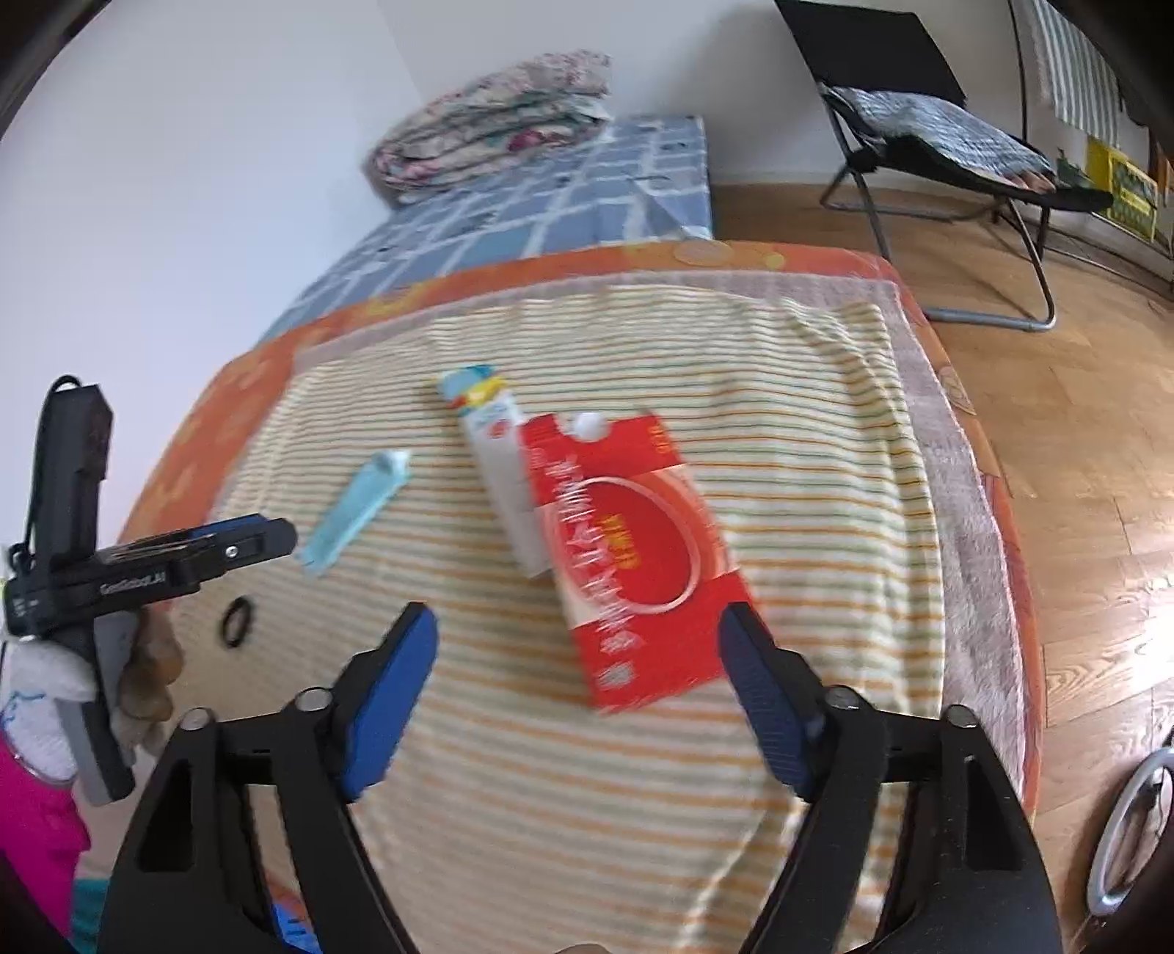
A grasp on the red box requires a jaw opening of about 7.3 centimetres.
